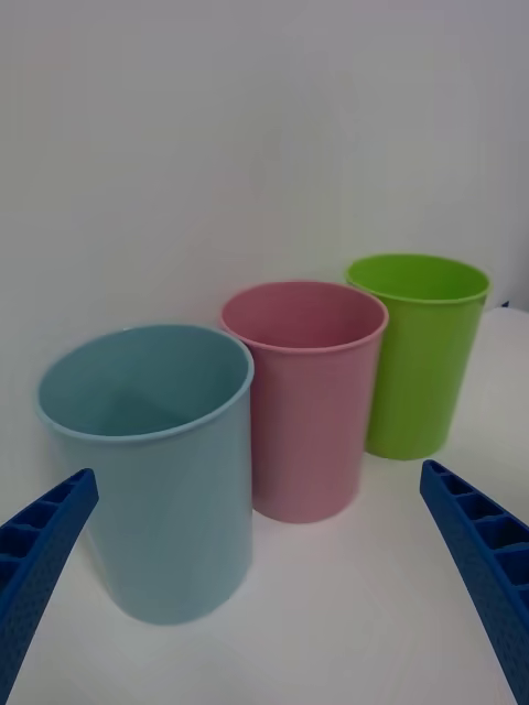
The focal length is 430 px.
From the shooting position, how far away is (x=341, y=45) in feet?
1.54

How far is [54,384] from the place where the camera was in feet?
1.12

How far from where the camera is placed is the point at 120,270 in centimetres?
43.7

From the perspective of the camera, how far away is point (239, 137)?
0.45 metres

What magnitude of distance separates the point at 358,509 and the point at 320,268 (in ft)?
1.00

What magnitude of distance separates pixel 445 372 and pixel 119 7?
472mm

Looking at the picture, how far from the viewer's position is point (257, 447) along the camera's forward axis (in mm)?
434

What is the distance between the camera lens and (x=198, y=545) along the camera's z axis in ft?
1.11

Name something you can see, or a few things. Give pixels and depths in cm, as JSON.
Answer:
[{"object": "blue bin", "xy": [155, 463], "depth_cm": 27.9}, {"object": "green bin", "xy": [419, 347], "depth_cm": 46.7}, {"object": "pink bin", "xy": [303, 391], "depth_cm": 37.9}]

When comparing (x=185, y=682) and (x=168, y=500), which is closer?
(x=168, y=500)

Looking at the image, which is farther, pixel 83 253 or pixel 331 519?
pixel 331 519

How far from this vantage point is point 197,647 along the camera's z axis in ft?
1.20

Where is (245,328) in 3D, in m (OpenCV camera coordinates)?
(-0.020, -0.029, 0.482)

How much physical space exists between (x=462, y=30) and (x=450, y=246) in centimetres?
30.4

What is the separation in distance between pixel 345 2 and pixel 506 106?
0.36 m

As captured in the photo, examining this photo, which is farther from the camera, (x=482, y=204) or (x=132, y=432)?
(x=482, y=204)

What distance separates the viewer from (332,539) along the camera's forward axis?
1.491 ft

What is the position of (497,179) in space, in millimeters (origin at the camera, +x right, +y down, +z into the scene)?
(407, -306, 745)
